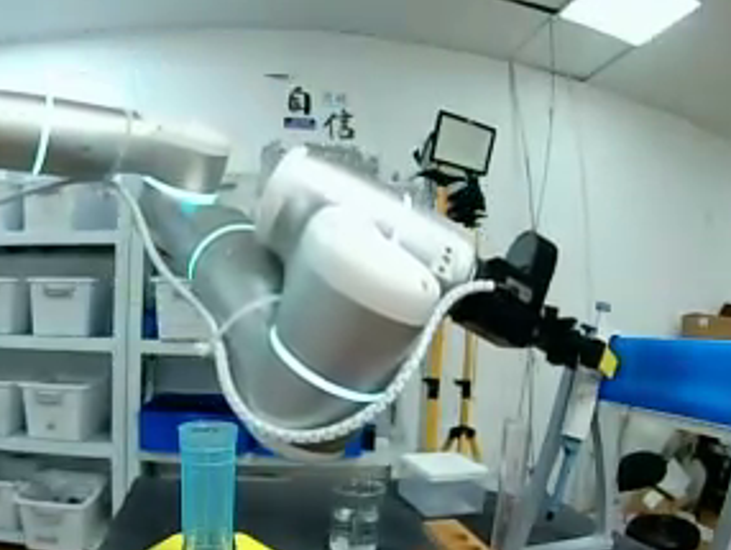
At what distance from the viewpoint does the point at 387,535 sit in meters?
0.650

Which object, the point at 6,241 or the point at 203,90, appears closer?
the point at 6,241

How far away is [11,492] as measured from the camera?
163.8 centimetres

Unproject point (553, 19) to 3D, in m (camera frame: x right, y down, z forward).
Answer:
(1.088, -1.360, 2.561)

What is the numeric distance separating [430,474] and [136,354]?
58.19 inches

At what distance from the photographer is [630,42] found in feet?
8.580

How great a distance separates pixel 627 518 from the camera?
212.5 centimetres

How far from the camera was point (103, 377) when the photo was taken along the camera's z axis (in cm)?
214.7

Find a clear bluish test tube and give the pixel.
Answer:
[205,505]

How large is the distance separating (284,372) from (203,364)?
7.229 feet

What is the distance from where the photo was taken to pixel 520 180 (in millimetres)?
2959

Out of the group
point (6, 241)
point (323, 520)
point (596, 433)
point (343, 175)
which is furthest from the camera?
point (6, 241)

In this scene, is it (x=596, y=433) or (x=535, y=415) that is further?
(x=535, y=415)

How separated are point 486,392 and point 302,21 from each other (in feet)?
7.083

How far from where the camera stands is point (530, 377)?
280.9 centimetres

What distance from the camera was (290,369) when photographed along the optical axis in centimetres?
38.7

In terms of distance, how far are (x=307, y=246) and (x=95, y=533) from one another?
1958 mm

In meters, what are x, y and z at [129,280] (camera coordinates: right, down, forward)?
(-0.881, 0.008, 1.889)
